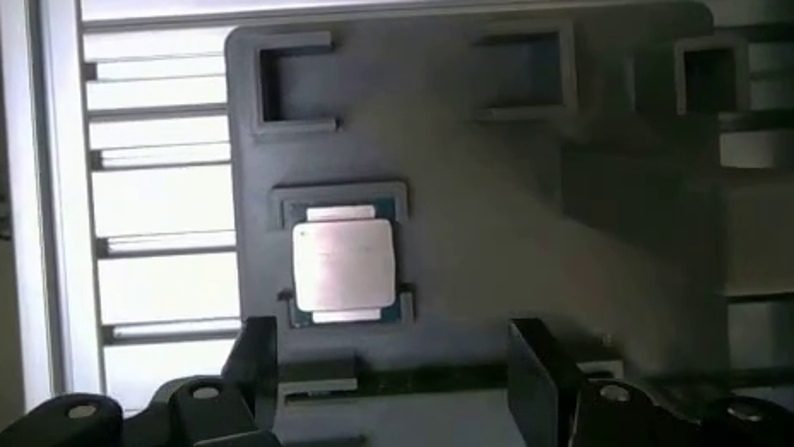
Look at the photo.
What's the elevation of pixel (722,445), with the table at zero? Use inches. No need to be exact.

Roughly 8 inches.

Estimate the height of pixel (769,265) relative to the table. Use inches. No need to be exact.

Roughly 6 inches.

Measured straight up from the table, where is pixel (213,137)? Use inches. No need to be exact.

Roughly 0 inches.

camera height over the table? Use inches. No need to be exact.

Roughly 12 inches.

